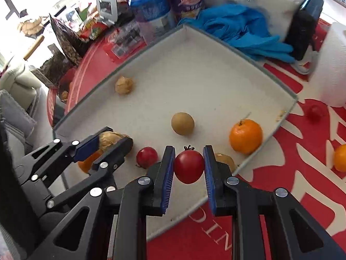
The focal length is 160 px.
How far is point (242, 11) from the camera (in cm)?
19.8
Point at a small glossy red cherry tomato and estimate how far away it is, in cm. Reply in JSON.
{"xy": [188, 166], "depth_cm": 10.5}
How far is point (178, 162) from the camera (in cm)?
10.8
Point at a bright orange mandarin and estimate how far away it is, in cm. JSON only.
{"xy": [245, 136], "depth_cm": 14.3}
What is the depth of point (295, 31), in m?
0.179
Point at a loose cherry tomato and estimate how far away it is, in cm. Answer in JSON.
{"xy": [314, 112], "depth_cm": 15.7}
